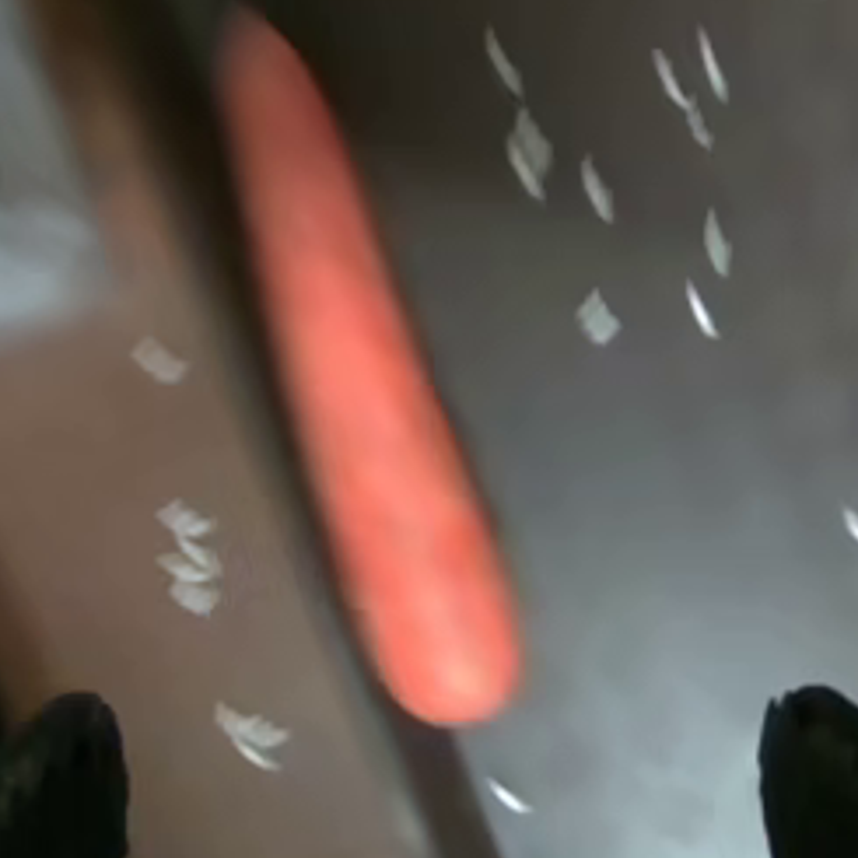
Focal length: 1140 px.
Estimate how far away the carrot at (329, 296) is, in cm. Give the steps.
True size ~ 14.3 cm
Endpoints: (237, 20), (471, 721)
Size in pixels = sqrt((471 - 237)**2 + (721 - 20)**2) = 739 px
Depth = focal length * true size / size in pixels = 1140 * 14.3 / 739 = 22.1 cm
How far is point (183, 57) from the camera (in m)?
0.230
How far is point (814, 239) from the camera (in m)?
0.223
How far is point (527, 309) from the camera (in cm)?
22.8
